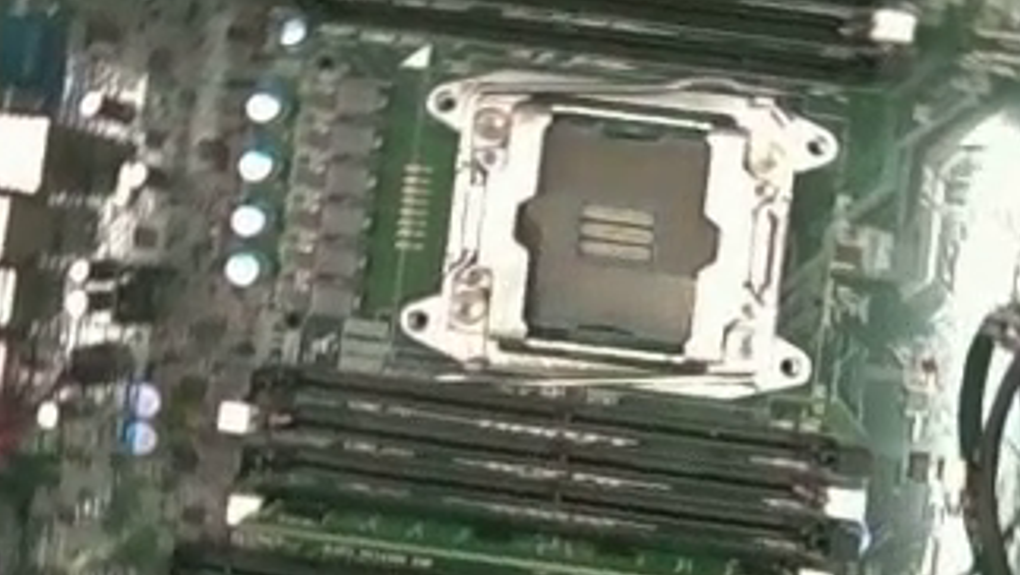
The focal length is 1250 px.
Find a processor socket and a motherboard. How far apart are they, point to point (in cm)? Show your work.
Processor socket: at (620, 219), depth: about 31.3 cm
Motherboard: at (506, 273), depth: about 30.9 cm
Difference across the image: about 3.1 cm
Depth difference = 31.3 - 30.9 = 0.4 cm
Straight-line distance = sqrt(difference across the image^2 + depth difference^2) = sqrt(3.1^2 + 0.4^2) = 3.1 cm
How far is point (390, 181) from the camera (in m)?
0.319
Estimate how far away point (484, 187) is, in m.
0.313
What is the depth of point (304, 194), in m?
0.319
